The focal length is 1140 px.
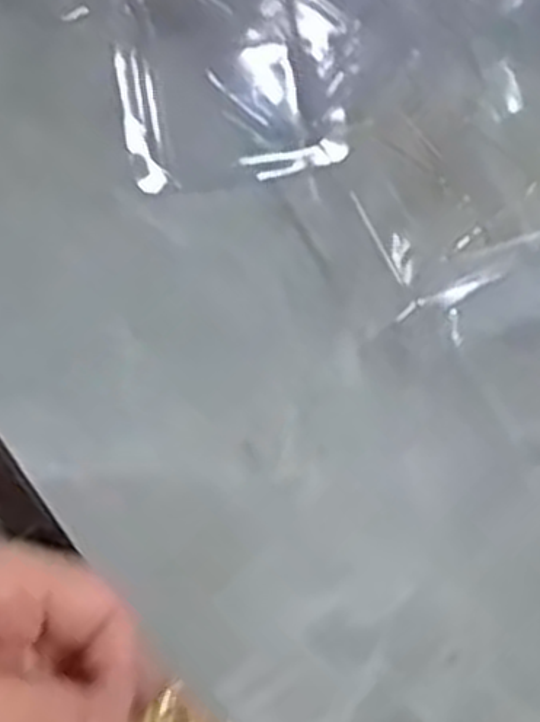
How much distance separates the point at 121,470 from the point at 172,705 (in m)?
0.09

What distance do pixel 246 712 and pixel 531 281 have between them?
0.567 ft

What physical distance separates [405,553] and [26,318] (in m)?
0.16

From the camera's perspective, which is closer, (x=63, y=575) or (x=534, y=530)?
(x=63, y=575)

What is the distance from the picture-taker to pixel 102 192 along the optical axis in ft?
1.36

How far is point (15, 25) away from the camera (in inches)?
17.37

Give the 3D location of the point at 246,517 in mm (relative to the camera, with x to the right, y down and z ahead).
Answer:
(-7, 50, 365)

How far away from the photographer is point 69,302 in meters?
0.41

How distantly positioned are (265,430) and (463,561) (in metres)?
0.08

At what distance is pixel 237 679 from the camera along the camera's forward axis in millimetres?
345

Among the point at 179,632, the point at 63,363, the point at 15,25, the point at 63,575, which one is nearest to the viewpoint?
the point at 63,575

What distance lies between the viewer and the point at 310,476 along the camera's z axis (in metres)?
0.37

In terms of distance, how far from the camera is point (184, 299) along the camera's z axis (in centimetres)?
39.9

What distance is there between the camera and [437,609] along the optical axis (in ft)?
1.14

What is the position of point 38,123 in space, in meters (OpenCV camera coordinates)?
(-0.084, -0.086, 0.428)

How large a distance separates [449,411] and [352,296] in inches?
2.10

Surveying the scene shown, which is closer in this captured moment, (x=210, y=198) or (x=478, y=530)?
(x=478, y=530)

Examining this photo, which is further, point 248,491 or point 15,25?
point 15,25

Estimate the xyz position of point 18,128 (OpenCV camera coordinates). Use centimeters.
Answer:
(-9.2, -8.4, 42.9)

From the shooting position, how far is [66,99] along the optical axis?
0.43 meters

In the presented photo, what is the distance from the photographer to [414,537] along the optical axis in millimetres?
358

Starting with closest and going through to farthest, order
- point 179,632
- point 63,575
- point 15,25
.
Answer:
point 63,575
point 179,632
point 15,25

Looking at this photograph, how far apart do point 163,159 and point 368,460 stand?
0.14 m
